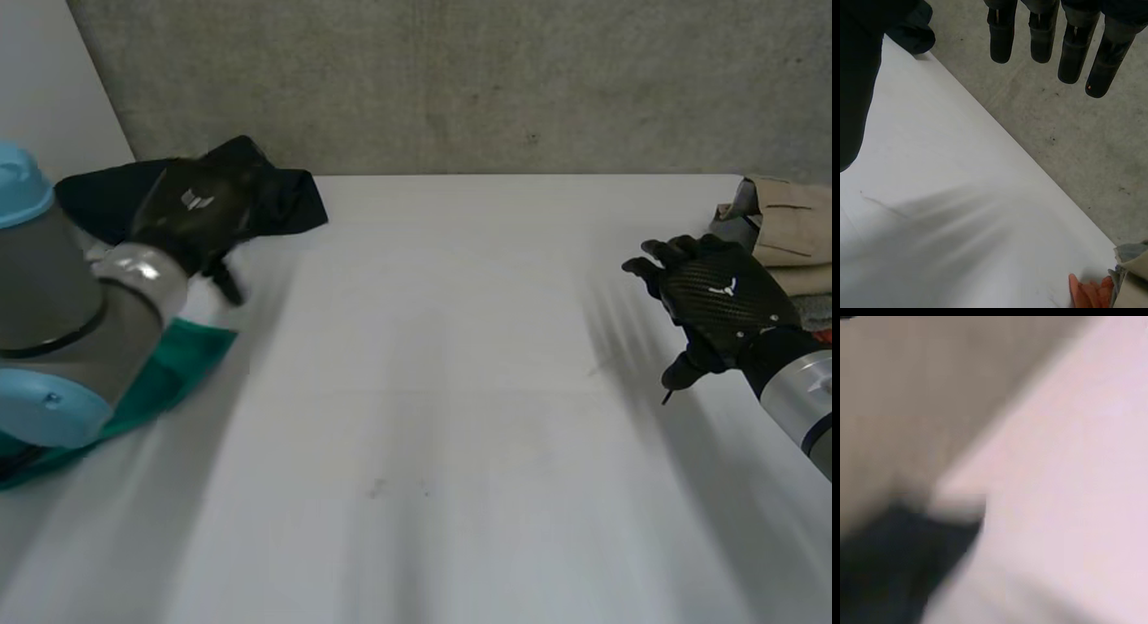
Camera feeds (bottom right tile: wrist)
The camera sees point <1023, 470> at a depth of 508 mm.
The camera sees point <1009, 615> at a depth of 353 mm.
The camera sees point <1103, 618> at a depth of 300 mm.
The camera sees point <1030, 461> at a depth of 514 mm.
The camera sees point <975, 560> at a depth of 435 mm.
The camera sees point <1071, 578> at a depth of 343 mm.
